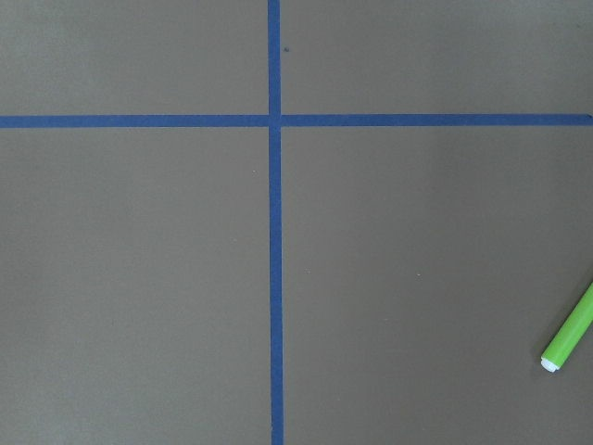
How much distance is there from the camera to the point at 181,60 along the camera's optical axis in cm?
36.0

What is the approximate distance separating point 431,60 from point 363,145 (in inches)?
3.61

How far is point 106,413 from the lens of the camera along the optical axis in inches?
14.09

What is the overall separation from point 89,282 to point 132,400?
0.343 ft

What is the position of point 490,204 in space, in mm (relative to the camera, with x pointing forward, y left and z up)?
(363, -164, 17)

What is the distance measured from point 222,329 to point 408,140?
0.222 meters

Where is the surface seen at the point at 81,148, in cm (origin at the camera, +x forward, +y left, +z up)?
(35.9, 18.0, 6.3)

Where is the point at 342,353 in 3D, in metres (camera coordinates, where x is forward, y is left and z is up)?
(0.361, -0.038, -0.108)

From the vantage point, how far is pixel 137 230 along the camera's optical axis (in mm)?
359

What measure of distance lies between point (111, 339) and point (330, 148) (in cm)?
24.3

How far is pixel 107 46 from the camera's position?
0.360 meters

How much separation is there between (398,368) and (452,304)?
7.0 cm

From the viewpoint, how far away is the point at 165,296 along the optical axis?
1.178 ft

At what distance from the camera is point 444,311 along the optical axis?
1.188 ft

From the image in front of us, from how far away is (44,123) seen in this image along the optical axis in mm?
358

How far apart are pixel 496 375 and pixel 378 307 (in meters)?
0.115

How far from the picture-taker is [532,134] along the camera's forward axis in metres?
0.364

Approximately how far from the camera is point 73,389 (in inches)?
14.08
